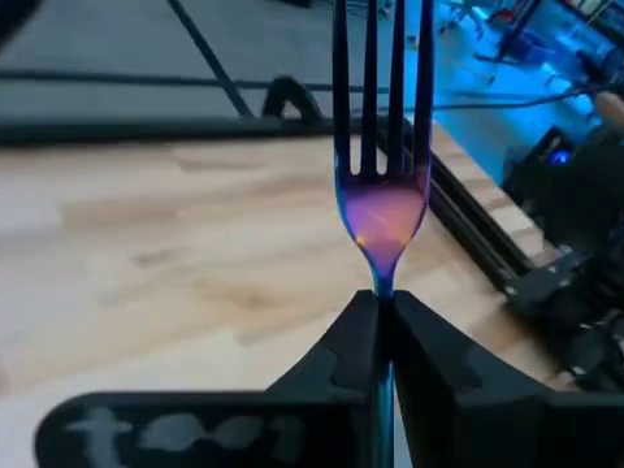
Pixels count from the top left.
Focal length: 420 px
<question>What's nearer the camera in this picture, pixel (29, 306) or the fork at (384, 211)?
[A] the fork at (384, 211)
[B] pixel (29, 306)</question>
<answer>[A] the fork at (384, 211)</answer>
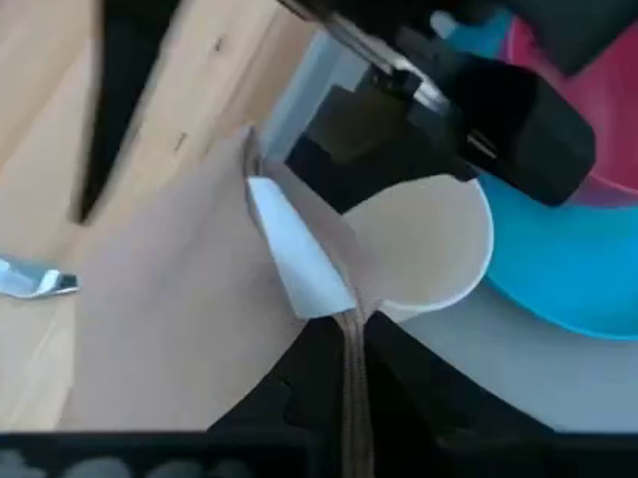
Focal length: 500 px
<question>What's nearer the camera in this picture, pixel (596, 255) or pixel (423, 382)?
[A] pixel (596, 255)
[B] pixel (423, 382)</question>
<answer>[B] pixel (423, 382)</answer>
